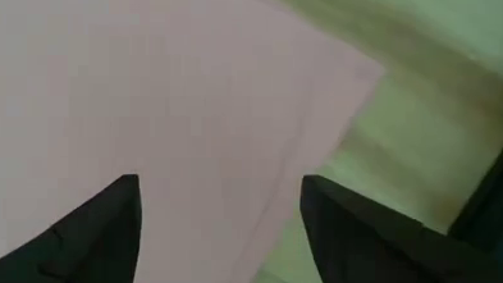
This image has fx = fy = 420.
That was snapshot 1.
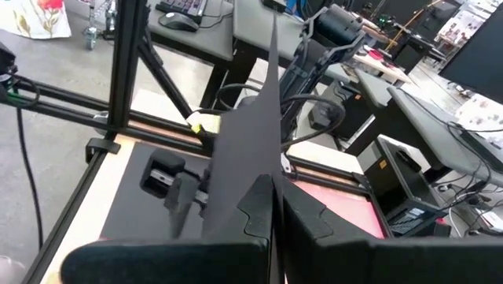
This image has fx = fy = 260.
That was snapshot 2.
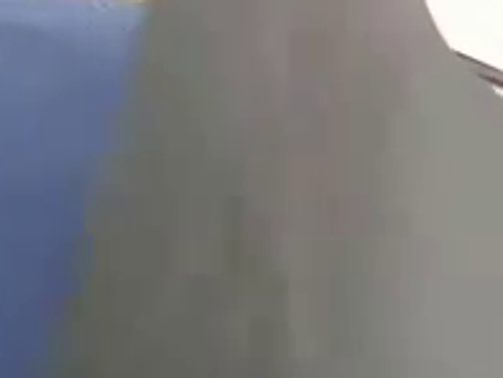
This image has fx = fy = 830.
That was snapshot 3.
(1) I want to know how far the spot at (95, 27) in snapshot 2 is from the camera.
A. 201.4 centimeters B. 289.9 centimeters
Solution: A
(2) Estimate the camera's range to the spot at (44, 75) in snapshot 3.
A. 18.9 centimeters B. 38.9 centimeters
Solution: A
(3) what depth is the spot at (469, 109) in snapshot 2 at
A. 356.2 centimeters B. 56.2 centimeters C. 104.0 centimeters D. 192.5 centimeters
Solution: A
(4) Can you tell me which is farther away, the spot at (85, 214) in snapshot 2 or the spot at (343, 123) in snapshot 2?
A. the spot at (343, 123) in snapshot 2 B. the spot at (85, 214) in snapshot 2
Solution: A
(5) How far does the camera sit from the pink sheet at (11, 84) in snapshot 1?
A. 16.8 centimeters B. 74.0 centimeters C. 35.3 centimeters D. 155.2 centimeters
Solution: A
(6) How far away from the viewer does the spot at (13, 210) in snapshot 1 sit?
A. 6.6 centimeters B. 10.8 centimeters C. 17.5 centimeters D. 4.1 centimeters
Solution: C
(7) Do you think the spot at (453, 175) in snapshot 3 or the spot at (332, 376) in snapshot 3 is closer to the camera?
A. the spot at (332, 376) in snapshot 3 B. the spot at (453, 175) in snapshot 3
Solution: A
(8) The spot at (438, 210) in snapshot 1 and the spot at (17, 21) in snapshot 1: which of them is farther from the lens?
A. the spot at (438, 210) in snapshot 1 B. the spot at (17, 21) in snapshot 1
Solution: A
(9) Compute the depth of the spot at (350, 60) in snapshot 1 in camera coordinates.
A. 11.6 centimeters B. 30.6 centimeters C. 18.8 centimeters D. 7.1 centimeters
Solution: C
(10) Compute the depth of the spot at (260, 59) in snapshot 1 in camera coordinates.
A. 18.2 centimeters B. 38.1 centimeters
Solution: A
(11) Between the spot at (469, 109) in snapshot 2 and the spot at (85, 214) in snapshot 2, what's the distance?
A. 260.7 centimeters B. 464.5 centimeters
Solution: B
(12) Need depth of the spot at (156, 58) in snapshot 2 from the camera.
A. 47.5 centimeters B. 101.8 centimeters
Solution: A
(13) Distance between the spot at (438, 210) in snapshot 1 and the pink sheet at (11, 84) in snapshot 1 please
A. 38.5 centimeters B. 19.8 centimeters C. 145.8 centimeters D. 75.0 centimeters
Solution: B
